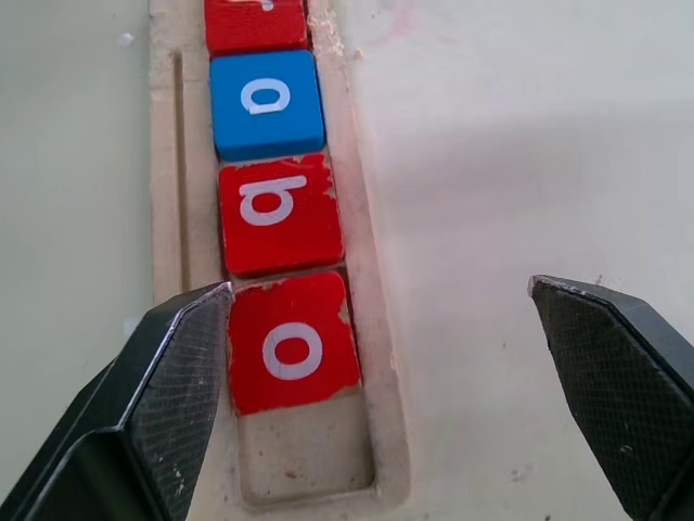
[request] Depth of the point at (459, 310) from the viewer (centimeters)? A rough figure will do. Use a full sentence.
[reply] The range from the camera to the point at (459, 310) is 11 centimetres.
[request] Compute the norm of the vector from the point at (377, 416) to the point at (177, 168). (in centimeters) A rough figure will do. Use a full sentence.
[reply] In the real scene, the point at (377, 416) and the point at (177, 168) are separated by 9 centimetres, point to point.
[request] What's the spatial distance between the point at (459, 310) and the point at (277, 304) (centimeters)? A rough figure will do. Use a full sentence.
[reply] As the crow flies, the point at (459, 310) to the point at (277, 304) is 5 centimetres.
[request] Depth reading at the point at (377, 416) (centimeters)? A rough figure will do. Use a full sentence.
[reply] The z-distance from the camera to the point at (377, 416) is 10 centimetres.
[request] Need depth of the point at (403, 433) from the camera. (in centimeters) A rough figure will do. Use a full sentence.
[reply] The scene depth at the point at (403, 433) is 10 centimetres.
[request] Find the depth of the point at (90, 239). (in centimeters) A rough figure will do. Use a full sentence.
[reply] The estimated depth of the point at (90, 239) from the camera is 12 centimetres.
